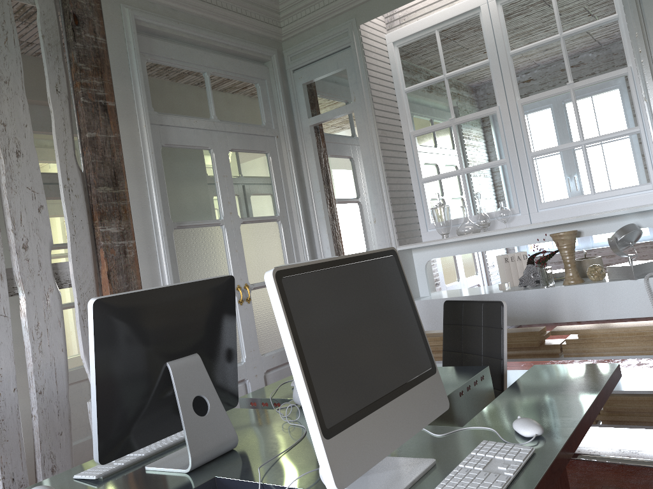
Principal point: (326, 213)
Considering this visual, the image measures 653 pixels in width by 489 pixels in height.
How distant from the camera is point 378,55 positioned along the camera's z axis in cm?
379

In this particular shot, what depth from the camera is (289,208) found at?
12.6ft

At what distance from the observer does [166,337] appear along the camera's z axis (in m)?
1.53

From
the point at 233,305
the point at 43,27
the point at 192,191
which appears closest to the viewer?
the point at 233,305

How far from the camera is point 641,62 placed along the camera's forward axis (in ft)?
8.90

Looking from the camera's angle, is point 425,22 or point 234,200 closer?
point 234,200

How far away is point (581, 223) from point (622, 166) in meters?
0.39

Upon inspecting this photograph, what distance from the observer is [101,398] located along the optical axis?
4.59 ft

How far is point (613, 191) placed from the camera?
10.2 feet

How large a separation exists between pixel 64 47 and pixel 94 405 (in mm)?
3340

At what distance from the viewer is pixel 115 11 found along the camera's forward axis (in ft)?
9.66

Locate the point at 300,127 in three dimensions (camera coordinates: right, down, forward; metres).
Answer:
(-0.19, -0.60, 3.96)

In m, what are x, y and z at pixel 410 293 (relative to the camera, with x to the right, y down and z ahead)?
(0.21, 0.21, 1.43)

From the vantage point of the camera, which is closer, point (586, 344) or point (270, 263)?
point (586, 344)

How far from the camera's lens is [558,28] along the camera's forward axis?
3.27 m

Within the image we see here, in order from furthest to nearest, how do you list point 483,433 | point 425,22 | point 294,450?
1. point 425,22
2. point 294,450
3. point 483,433

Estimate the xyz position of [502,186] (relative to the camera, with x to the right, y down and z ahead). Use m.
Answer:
(1.09, -0.17, 3.51)

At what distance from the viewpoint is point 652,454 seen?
2758 millimetres

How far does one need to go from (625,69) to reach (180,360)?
2.78 m

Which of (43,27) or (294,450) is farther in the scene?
(43,27)

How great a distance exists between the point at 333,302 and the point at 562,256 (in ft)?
7.37

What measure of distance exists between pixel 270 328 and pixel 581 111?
2.25 metres

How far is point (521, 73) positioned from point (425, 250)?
1.24 meters
